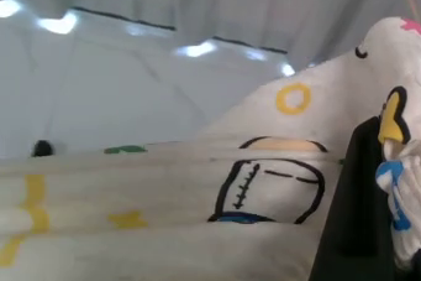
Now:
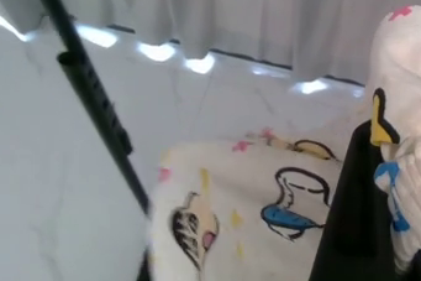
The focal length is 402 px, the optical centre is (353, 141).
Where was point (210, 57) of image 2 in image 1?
[71, 15]
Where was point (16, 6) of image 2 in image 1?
out of view
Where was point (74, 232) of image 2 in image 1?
out of view
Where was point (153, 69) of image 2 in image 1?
out of view
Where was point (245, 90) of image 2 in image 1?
[120, 55]
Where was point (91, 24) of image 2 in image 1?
out of view
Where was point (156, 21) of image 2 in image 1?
out of view
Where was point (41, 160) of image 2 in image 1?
out of view
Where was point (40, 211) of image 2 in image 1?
out of view
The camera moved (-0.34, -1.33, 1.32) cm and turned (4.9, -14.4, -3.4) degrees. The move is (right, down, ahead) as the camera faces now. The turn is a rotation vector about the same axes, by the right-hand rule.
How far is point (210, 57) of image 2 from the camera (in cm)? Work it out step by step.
Same point in image 1: (71, 15)
Lens distortion: too large to triangulate
Estimated depth ≈ 148.0 cm
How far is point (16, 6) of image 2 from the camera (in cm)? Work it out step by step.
Same point in image 1: out of view, so can't triangulate
Estimated depth ≈ 130.6 cm
